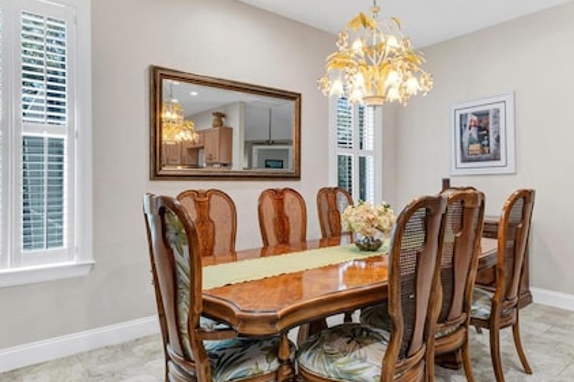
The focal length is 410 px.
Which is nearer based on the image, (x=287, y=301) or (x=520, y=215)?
(x=287, y=301)

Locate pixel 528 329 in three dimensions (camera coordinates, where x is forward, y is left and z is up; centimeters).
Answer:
(309, -190, -109)

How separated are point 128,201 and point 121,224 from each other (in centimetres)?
18

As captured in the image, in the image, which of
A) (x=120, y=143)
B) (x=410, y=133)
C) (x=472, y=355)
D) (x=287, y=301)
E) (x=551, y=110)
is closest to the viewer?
(x=287, y=301)

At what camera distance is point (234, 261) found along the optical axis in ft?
7.52

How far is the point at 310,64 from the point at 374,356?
3.33 metres

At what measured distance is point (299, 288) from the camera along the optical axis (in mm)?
1713

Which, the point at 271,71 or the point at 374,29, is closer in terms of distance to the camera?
the point at 374,29

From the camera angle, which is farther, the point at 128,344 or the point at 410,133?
the point at 410,133

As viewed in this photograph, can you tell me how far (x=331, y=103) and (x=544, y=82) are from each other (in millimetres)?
2095

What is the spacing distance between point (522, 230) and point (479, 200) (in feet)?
2.12

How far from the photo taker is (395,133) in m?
5.18

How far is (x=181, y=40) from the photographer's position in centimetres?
340

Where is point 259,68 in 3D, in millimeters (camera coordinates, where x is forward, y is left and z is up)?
(3870, 253, 1151)

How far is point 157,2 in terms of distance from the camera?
3271 mm

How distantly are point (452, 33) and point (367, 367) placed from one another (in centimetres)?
404

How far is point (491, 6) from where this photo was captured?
3674 mm

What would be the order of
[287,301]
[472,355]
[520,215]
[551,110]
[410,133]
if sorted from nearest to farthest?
[287,301], [520,215], [472,355], [551,110], [410,133]

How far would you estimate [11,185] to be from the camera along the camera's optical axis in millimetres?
2690

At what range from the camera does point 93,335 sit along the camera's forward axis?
2988 millimetres

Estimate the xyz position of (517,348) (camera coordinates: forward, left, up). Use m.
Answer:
(2.36, -1.38, -0.94)

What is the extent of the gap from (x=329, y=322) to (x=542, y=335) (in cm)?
162

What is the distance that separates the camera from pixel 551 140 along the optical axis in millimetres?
3699
